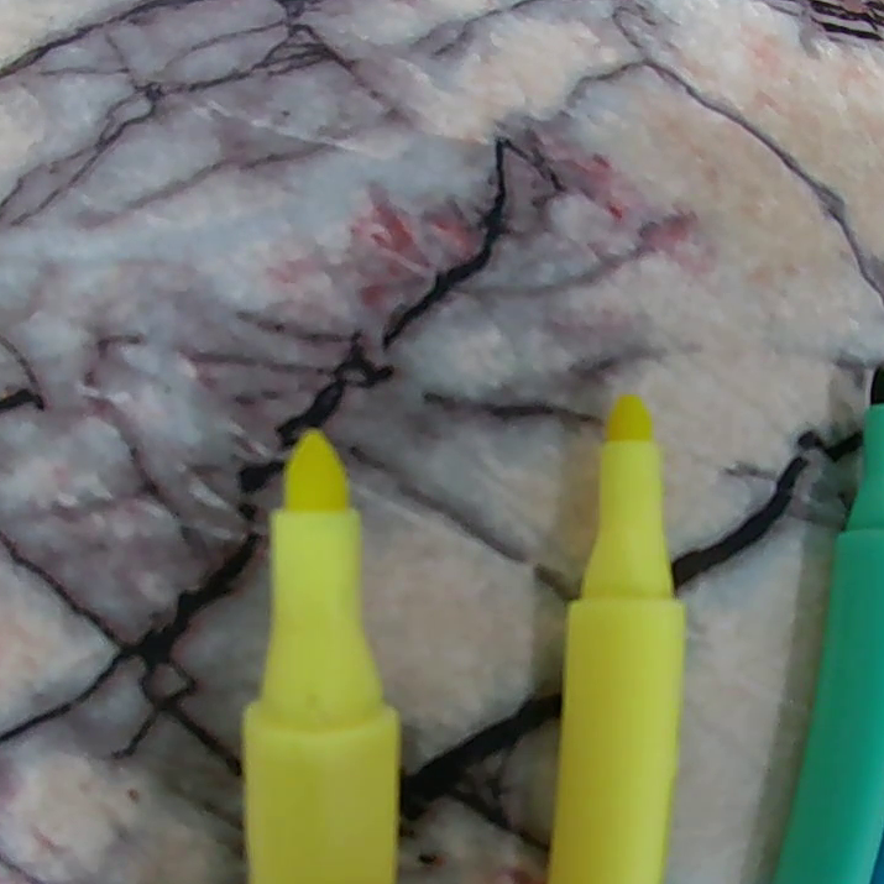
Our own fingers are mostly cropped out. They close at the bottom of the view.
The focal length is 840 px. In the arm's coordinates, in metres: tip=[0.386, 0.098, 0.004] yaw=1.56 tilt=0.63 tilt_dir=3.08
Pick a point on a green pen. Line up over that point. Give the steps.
Green pen: pixel (879, 560)
Going straight down, the gripper lands at: (344, 881)
Offset right in the image ~ 0.074 m
Offset up in the image ~ 0.036 m
Image right, in the arm's axes = (cos(yaw), sin(yaw)) = (cos(1.56), sin(1.56)) = (0.011, 1.000)
Image up, in the arm's axes = (-sin(yaw), cos(yaw)) = (-1.000, 0.011)
Move = offset right * image right + offset up * image up = 0.074 * (0.011, 1.000) + 0.036 * (-1.000, 0.011) = (-0.035, 0.074) m
Goal = tip + move = (0.386, 0.098) + (-0.035, 0.074) = (0.351, 0.172) m
Distance to move = sqrt((-0.035)**2 + 0.074**2) = 0.082 m
Already lined up (within 0.02 m)? 0.082 >= 0.02, so no
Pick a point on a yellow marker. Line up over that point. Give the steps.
Yellow marker: pixel (319, 727)
Going straight down, the gripper lands at: (344, 881)
Offset right in the image ~ -0.003 m
Offset up in the image ~ 0.023 m
Image right, in the arm's axes = (cos(yaw), sin(yaw)) = (cos(1.56), sin(1.56)) = (0.011, 1.000)
Image up, in the arm's axes = (-sin(yaw), cos(yaw)) = (-1.000, 0.011)
Move = offset right * image right + offset up * image up = -0.003 * (0.011, 1.000) + 0.023 * (-1.000, 0.011) = (-0.023, -0.003) m
Goal = tip + move = (0.386, 0.098) + (-0.023, -0.003) = (0.363, 0.095) m
Distance to move = sqrt((-0.023)**2 + (-0.003)**2) = 0.023 m
Already lined up (within 0.02 m)? 0.023 >= 0.02, so no
